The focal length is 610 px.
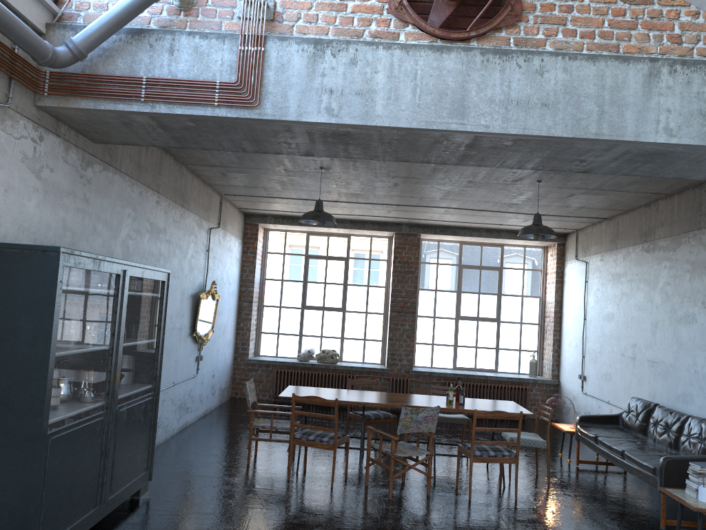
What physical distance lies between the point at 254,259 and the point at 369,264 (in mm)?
2593

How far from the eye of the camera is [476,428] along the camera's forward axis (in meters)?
6.81

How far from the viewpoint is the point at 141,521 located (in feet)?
17.9

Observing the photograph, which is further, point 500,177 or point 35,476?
point 500,177

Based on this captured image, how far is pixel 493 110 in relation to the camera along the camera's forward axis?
4701mm

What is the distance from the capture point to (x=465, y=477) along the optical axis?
770 cm

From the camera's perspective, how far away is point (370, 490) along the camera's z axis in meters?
6.86

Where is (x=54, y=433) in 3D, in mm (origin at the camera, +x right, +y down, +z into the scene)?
(-2088, 1173, 4272)

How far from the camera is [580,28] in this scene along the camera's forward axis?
484 centimetres

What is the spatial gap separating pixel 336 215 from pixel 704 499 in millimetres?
8364

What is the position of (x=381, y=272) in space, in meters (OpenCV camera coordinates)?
(0.64, 0.16, 13.76)

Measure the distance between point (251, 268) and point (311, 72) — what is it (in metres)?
8.64

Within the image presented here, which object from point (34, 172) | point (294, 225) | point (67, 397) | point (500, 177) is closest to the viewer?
point (67, 397)

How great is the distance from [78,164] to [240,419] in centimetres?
614

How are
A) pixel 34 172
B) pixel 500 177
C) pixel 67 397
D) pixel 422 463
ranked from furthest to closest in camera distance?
pixel 500 177 → pixel 422 463 → pixel 34 172 → pixel 67 397

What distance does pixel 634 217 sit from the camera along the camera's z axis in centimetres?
959

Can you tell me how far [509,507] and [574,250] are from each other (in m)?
6.98

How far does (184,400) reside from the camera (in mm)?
9435

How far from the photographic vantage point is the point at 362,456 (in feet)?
27.6

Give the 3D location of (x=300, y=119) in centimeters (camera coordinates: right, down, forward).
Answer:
(-41, -112, 473)

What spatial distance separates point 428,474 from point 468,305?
7.23 metres

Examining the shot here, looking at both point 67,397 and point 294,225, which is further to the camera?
point 294,225

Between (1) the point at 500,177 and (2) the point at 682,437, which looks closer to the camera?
(2) the point at 682,437
